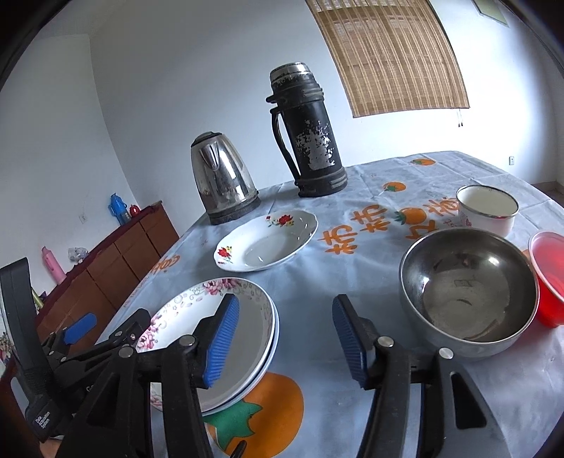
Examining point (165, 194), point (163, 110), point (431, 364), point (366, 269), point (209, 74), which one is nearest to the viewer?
point (431, 364)

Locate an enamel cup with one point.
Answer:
(486, 208)

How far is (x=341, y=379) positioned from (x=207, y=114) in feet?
6.792

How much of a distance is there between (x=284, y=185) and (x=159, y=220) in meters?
2.022

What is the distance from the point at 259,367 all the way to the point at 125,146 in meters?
2.837

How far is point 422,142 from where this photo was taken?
56.36 inches

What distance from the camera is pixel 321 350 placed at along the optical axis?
0.180m

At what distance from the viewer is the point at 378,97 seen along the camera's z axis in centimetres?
134.7

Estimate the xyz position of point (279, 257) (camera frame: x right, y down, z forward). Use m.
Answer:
(-0.007, 0.023, 0.336)

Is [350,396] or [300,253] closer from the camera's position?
[350,396]

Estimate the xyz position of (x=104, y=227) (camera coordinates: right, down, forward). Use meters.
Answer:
(-2.020, -0.171, 1.803)

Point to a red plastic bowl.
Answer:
(550, 271)

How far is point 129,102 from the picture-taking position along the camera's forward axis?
1.570 m

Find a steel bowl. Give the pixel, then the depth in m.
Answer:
[465,292], 0.131 m

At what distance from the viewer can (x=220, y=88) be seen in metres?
1.469

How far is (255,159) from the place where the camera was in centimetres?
179.7

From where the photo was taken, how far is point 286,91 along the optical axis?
1.295 ft

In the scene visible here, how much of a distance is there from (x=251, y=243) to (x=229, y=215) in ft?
0.646

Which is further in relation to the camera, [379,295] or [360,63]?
[360,63]

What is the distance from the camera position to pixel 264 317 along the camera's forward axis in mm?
202
